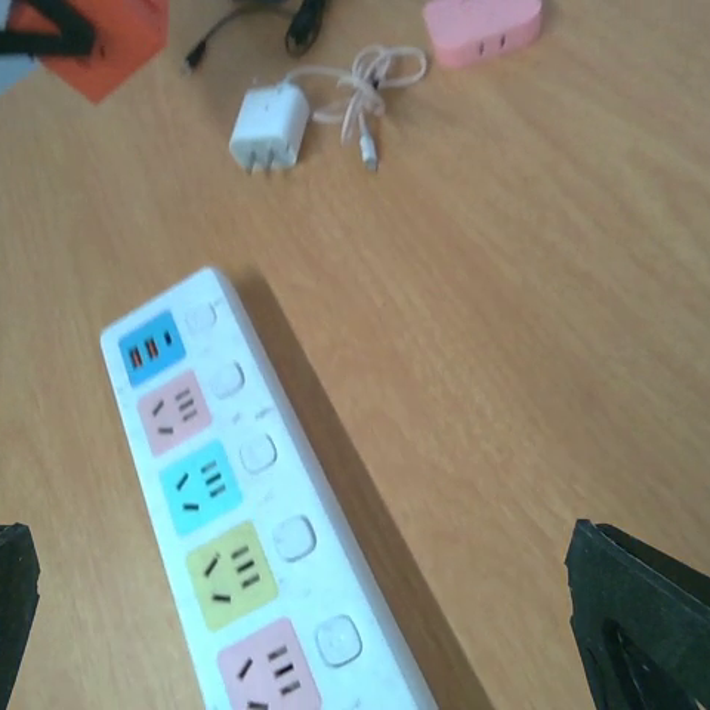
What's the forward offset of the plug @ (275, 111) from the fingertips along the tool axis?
The plug @ (275, 111) is 31.7 centimeters ahead.

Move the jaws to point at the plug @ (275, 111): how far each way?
Just 1.6 centimeters to the left and 4.9 centimeters up.

